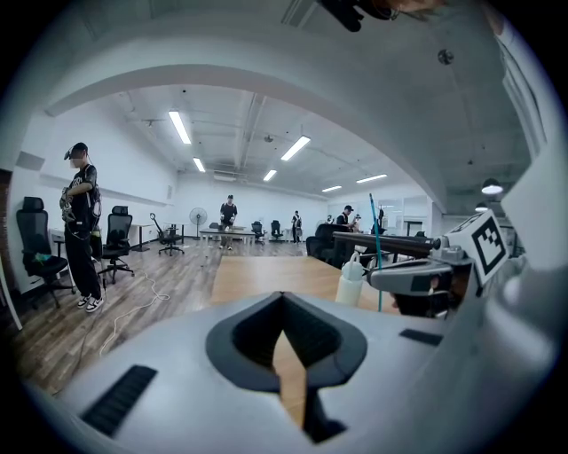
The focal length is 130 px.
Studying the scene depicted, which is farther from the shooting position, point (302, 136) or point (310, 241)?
point (302, 136)

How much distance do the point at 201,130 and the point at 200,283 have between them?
3703mm

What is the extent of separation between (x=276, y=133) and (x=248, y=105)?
1.322 metres

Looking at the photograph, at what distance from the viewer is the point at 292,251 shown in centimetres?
452.6

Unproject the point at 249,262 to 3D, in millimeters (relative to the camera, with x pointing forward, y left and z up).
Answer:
(917, 231, -255)

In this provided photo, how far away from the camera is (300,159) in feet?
15.273

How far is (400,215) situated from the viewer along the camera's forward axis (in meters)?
4.385

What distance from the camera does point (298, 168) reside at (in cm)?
542.7

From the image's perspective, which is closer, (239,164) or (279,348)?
(279,348)

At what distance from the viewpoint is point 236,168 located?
5.313 meters

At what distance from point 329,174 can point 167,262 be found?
21.465 ft

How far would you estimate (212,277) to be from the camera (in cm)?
209.9

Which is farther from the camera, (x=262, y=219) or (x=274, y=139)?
(x=262, y=219)

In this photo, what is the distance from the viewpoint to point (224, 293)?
472 mm

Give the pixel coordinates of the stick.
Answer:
[377,241]

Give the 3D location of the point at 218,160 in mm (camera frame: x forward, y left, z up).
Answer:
(4686, 2516, 2621)

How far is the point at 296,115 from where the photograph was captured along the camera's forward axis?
2.586m

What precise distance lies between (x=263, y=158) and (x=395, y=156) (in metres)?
4.309
